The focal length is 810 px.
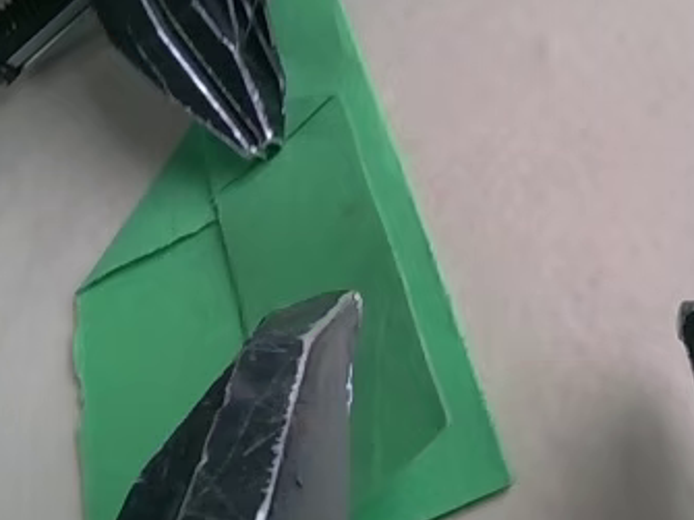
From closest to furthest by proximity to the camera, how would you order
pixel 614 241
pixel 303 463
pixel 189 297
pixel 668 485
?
1. pixel 303 463
2. pixel 668 485
3. pixel 614 241
4. pixel 189 297

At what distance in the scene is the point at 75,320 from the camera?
0.17 m

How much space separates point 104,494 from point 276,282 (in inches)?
1.82

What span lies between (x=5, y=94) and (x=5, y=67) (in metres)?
0.02

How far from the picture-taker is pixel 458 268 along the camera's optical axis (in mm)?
139

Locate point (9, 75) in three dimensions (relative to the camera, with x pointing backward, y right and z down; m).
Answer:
(-0.212, -0.083, -0.046)

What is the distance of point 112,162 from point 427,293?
9.4 centimetres

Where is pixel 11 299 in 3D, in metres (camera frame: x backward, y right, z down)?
(-0.188, -0.072, 0.008)

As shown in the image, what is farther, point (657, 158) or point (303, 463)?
point (657, 158)

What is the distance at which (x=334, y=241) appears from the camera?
0.506ft

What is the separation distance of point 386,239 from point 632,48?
0.06m

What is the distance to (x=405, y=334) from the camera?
0.14 metres

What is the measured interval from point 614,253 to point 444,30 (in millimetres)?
68

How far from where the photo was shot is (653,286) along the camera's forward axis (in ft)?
0.40

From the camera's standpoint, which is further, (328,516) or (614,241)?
(614,241)

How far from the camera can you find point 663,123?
136 millimetres

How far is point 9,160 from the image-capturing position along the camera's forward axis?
21.5 cm

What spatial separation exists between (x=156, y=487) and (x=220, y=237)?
0.10m

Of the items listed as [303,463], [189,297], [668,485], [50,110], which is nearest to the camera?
[303,463]

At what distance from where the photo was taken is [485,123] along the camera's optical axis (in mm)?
153

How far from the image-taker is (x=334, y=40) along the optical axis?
0.18 metres

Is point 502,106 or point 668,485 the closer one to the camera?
point 668,485

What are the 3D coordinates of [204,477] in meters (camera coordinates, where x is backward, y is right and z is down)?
(-0.069, -0.011, 0.017)
